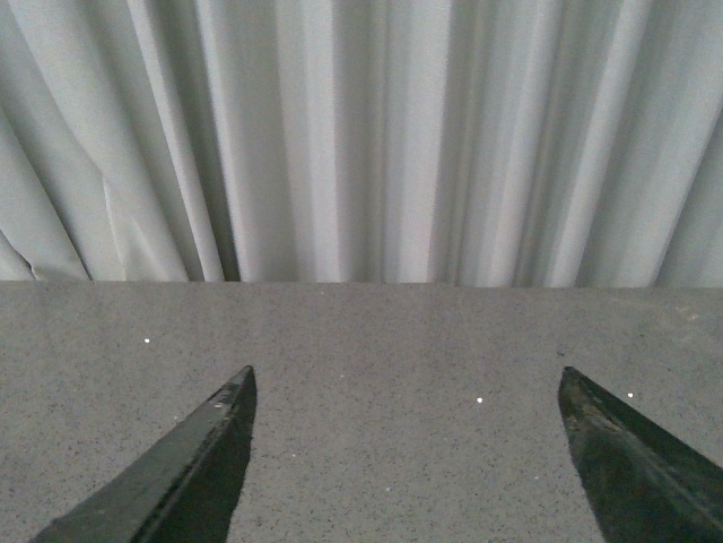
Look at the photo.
| closest to lens, the spot at x=697, y=523 or the grey curtain located at x=363, y=135 | the spot at x=697, y=523 |
| depth at the spot at x=528, y=377 | 50 centimetres |
| depth reading for the spot at x=647, y=243 | 63 centimetres |
| distance camera to the spot at x=338, y=312 | 61 centimetres |
| the spot at x=664, y=25 observed depth | 52 centimetres |
